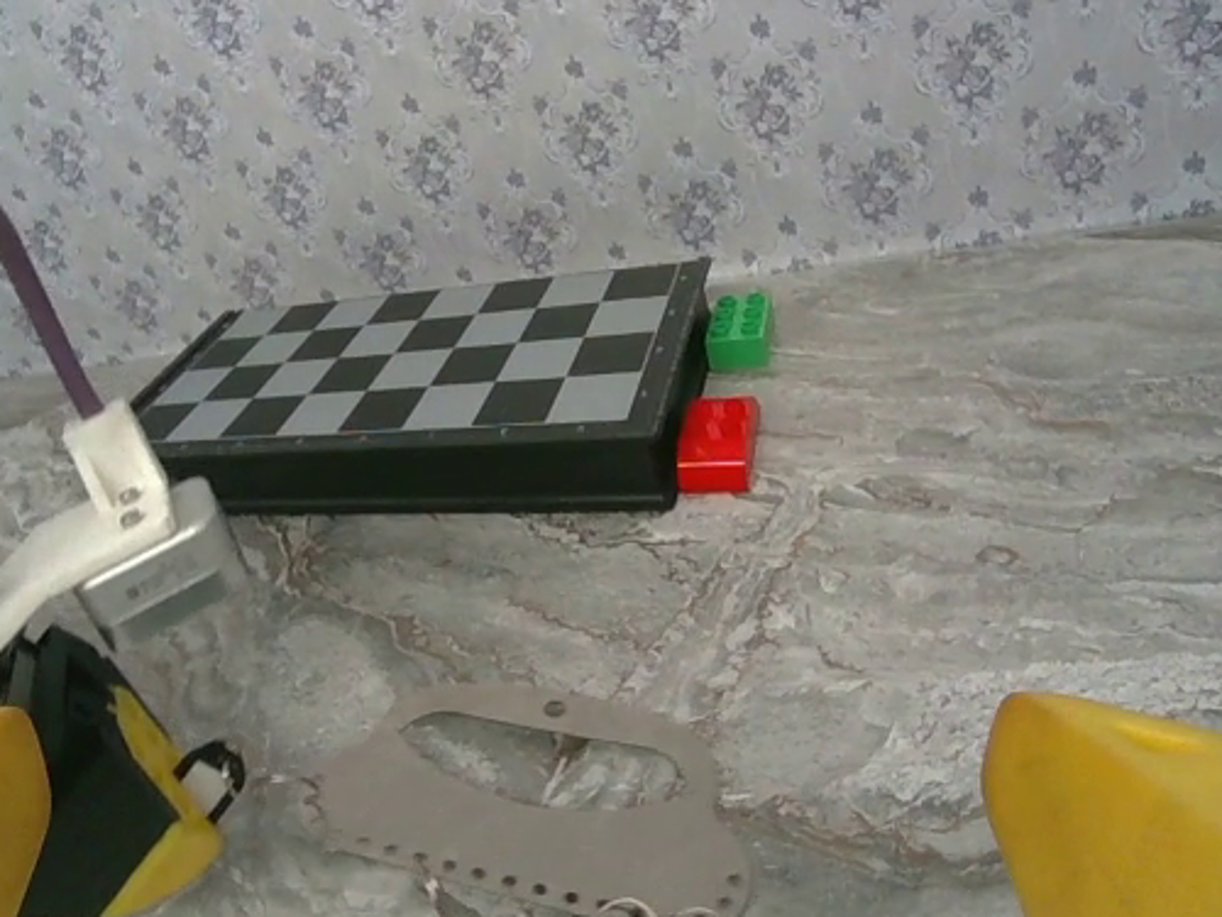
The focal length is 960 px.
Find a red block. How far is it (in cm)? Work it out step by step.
Position in the image: (714, 458)
Opposite edges: (678, 445), (753, 445)
Apparent size = 753 - 678 = 75 px
Real size ≈ 3.5 cm
Depth = focal length * real size / apparent size = 960 * 3.5 / 75 = 44.8 cm
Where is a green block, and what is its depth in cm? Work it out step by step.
Position in the image: (741, 319)
Opposite edges: (707, 331), (771, 331)
Apparent size = 771 - 707 = 64 px
Real size ≈ 3.4 cm
Depth = focal length * real size / apparent size = 960 * 3.4 / 64 = 51.0 cm
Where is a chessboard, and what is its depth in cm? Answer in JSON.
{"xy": [514, 397], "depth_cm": 48.9}
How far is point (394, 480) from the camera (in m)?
0.493
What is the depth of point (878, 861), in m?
0.282
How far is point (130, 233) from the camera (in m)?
0.761
